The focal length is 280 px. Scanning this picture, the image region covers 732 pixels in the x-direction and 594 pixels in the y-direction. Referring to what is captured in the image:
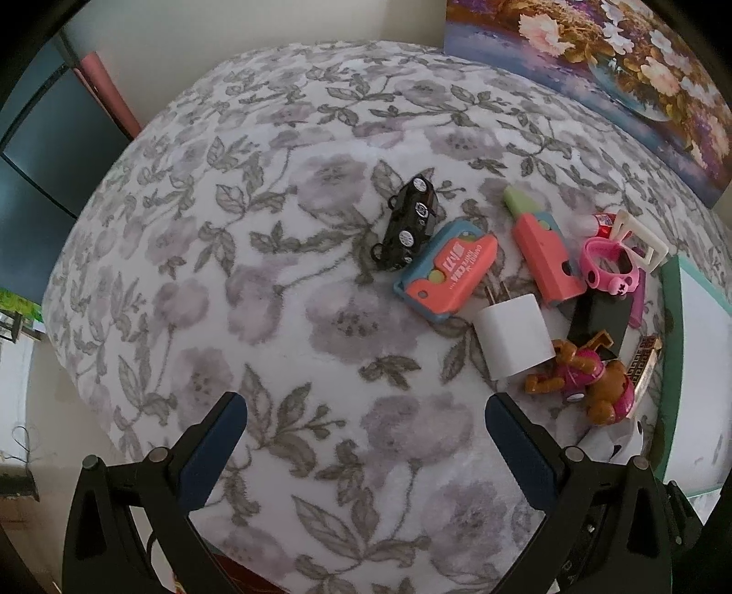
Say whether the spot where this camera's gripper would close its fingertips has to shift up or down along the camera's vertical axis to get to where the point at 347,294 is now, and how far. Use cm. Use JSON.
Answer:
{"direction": "up", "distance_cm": 4.8}

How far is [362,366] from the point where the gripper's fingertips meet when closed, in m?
0.043

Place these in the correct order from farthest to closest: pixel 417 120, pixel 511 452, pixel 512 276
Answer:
pixel 417 120 > pixel 512 276 > pixel 511 452

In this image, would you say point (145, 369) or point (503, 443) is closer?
point (503, 443)

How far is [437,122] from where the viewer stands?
0.228 metres

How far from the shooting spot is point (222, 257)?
0.681 feet

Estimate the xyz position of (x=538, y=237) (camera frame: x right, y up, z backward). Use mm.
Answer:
(122, 54, -166)

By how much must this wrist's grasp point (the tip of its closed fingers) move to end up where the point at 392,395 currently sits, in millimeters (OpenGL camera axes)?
(17, -15, -36)

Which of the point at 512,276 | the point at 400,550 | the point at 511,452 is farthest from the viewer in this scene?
the point at 512,276

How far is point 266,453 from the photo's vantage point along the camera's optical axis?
161mm

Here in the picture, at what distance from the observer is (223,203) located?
0.226m

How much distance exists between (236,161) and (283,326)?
197 millimetres

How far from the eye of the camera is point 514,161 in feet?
0.689

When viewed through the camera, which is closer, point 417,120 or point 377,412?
point 377,412

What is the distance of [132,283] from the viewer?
21.5 centimetres

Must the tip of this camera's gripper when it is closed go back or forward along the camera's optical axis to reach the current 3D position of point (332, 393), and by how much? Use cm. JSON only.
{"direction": "forward", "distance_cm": 4.0}

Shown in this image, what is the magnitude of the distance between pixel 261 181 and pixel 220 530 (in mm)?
300

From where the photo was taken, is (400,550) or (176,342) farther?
(176,342)

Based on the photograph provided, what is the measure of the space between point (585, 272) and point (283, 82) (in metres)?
0.437

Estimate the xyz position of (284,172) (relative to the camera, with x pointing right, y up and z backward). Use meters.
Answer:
(-0.074, 0.130, -0.227)

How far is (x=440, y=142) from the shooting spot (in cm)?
22.2

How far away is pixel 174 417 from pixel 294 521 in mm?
120

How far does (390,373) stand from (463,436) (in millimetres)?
62

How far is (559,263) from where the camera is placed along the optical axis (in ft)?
0.522

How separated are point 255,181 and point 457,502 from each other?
0.306 meters

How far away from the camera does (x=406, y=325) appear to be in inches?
7.02

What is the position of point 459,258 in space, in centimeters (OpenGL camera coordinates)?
(5.9, 3.4, -16.5)
